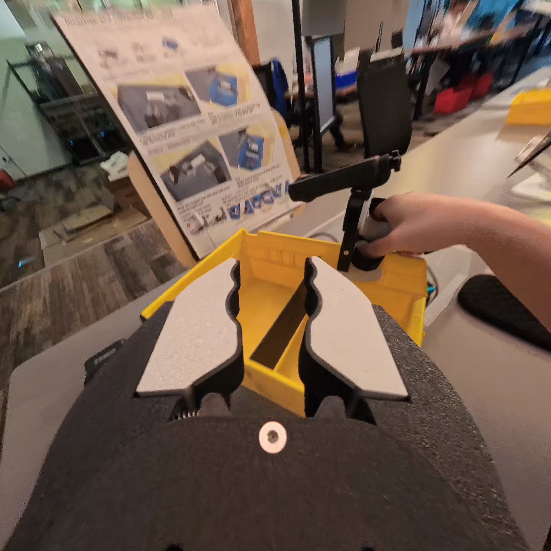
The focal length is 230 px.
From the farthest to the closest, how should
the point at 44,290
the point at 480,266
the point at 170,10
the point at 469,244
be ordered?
the point at 44,290 > the point at 480,266 > the point at 170,10 > the point at 469,244

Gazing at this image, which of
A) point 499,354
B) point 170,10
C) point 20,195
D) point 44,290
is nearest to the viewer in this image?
point 499,354

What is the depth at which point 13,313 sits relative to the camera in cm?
182.6

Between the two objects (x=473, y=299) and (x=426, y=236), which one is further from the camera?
(x=473, y=299)

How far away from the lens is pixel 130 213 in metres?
2.882

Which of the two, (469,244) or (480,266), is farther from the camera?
(480,266)

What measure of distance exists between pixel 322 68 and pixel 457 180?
0.671 meters

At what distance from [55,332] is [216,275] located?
2.146m

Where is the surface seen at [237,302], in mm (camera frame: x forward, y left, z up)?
(101, 17, -12)

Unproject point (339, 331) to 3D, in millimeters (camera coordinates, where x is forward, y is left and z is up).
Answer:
(81, -22, -19)

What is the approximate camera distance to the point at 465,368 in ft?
1.253

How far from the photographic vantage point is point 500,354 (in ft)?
1.276

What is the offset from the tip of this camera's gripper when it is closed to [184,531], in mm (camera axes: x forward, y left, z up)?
(-106, 14, -50)

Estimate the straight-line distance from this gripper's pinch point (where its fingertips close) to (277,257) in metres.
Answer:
0.266

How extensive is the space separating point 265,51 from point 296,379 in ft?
18.724

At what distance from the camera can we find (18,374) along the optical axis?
1.642 ft

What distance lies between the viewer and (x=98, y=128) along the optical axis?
195.69 inches

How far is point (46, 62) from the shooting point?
4259 mm

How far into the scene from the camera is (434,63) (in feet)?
12.647

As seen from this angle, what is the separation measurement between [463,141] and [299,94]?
3.754ft

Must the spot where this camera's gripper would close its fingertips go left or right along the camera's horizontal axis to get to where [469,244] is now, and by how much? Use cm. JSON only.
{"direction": "right", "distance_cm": 19.1}

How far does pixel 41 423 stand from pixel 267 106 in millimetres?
745

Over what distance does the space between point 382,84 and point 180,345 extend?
5.659 feet

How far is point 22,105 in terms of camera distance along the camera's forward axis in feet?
14.543

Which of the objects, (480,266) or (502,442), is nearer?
(502,442)

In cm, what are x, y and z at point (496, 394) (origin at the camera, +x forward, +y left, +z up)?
(35.0, -33.5, -18.0)

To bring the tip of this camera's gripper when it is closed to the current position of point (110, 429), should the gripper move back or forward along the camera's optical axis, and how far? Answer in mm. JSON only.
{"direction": "back", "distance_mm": 91}
